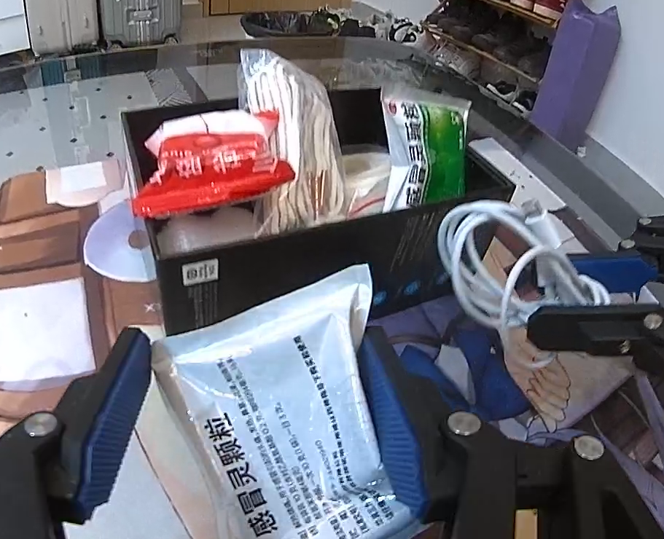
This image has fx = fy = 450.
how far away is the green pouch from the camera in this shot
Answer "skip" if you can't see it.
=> Roughly 207 mm.
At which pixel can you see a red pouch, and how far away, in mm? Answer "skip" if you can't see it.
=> (x=210, y=167), 155 mm
